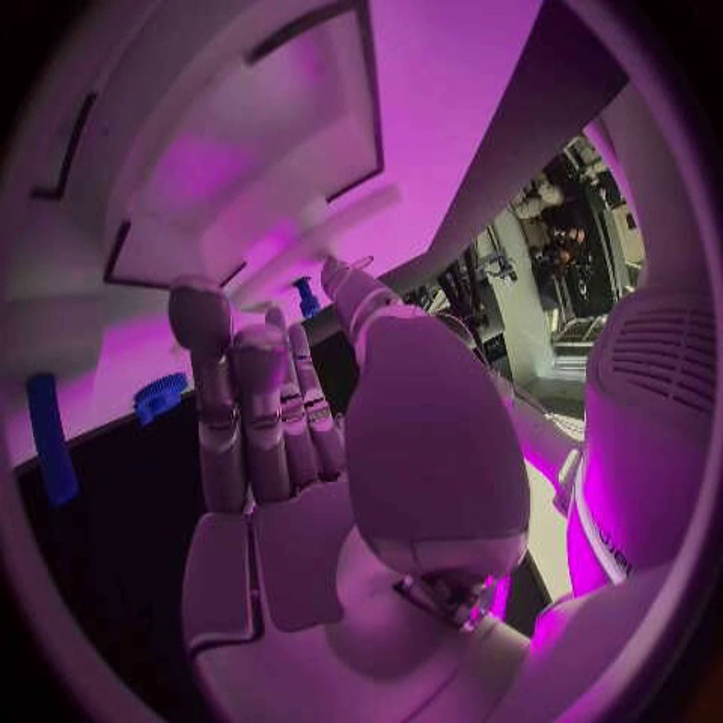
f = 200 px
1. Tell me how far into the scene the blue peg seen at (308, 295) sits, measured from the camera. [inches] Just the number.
5.0
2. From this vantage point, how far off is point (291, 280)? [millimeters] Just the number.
125
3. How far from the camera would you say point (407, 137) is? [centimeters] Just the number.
6.0
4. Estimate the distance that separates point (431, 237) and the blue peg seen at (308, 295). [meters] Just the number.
0.154
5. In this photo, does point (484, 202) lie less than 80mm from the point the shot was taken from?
no
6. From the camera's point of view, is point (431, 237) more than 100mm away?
yes
